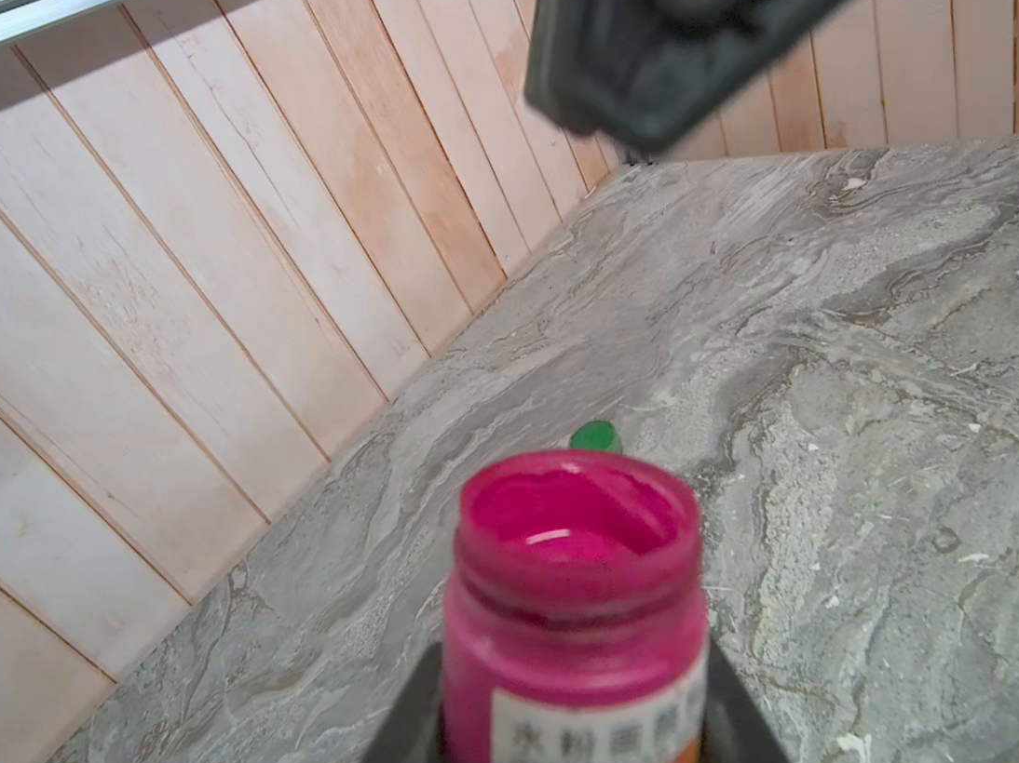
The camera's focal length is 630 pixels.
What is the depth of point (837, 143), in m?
0.711
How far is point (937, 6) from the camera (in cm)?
58.4
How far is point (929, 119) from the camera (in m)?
0.642
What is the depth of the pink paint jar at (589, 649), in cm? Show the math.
Actual size: about 3.0 cm
Edge pixels: (444, 647), (705, 651)
Size in the image = sqrt((705 - 444)^2 + (651 - 647)^2) = 261 px
Distance = focal length * actual size / size in the image = 630 * 3.0 / 261 = 7.2 cm
